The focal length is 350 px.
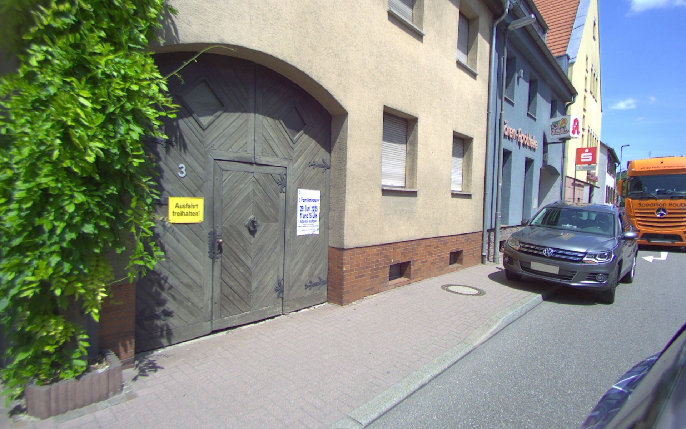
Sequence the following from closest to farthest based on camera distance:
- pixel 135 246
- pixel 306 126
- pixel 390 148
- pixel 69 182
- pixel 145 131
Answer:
1. pixel 69 182
2. pixel 145 131
3. pixel 135 246
4. pixel 306 126
5. pixel 390 148

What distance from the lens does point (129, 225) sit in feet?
9.70

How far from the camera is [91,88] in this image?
2364 mm

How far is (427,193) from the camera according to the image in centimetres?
666

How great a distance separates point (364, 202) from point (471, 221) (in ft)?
13.1

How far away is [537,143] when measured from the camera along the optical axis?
11893mm

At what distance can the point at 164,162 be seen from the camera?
3417 mm

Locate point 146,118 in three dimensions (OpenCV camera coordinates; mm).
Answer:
(-1522, -701, 2816)

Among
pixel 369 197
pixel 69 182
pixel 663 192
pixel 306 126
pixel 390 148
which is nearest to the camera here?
pixel 69 182

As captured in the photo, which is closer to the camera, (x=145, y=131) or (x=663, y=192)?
(x=145, y=131)

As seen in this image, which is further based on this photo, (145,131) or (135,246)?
(135,246)

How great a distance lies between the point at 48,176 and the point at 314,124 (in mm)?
3150

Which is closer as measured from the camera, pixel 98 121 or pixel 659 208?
pixel 98 121

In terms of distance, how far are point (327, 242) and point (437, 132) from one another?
3271 mm

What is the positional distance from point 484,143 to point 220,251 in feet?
23.2

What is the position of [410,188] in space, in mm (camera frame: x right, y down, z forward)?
(1245, -365, 6123)

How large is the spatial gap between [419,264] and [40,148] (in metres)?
5.65

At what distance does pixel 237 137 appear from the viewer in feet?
13.0

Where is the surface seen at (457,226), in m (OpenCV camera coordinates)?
(2.58, 0.34, 7.68)

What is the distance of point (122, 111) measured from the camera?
8.22 feet

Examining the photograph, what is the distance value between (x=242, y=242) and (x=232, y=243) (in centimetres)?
13

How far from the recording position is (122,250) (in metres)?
2.90

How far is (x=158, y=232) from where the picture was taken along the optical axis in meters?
3.46
